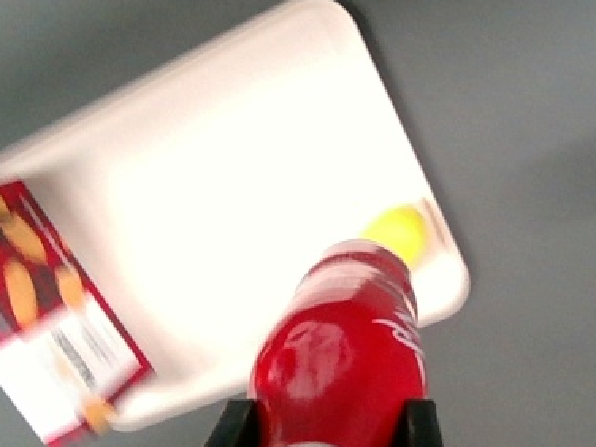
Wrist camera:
<question>From the camera's point of view, is pixel (113, 392) or the bottle at (335, 398) farther away?
[a] the bottle at (335, 398)
[b] pixel (113, 392)</question>
<answer>[b] pixel (113, 392)</answer>
<question>From the camera's point of view, is pixel (417, 3) or pixel (30, 151) farther away?
[a] pixel (30, 151)
[b] pixel (417, 3)</question>
<answer>[a] pixel (30, 151)</answer>
<question>Tell me the distance from the viewpoint to pixel (246, 297).
[a] 107.2 centimetres
[b] 50.9 centimetres</question>
<answer>[b] 50.9 centimetres</answer>
<question>What's the distance to pixel (305, 24) from the camera position?
[a] 44.0 centimetres
[b] 26.6 centimetres</question>
<answer>[a] 44.0 centimetres</answer>
